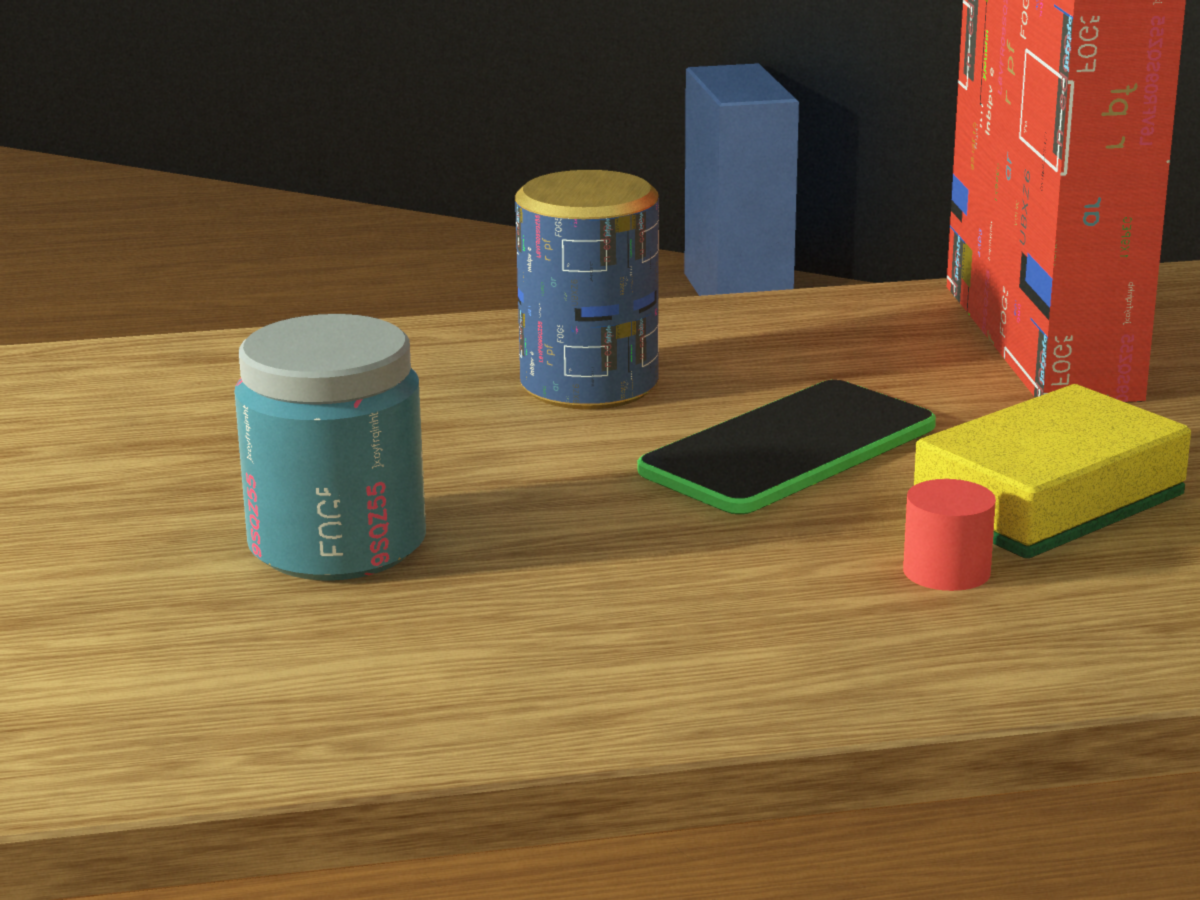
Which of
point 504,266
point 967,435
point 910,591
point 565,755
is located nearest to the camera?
point 565,755

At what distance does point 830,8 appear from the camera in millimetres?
3460

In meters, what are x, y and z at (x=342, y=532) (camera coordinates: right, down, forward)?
(-0.112, 0.036, 0.932)

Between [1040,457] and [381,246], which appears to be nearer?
[1040,457]

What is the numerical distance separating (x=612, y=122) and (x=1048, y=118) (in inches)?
105.61

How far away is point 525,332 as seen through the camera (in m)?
1.122

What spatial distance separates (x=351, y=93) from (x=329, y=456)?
3.136m

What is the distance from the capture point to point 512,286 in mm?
3603

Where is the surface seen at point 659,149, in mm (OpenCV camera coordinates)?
(102, -518, 3702)

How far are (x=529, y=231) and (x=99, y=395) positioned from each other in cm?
25.1

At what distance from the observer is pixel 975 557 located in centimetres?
92.9

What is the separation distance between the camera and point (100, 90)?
424.6 centimetres

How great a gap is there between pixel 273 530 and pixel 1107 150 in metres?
0.453

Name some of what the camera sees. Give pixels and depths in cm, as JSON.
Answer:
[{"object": "can", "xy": [588, 288], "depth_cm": 109.2}, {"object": "sponge", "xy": [1061, 465], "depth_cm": 96.8}]

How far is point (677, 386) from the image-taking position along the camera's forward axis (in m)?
1.151

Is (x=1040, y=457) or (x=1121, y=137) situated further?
(x=1121, y=137)

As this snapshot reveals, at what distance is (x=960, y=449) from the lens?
985 mm

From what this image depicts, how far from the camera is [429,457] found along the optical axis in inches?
42.07
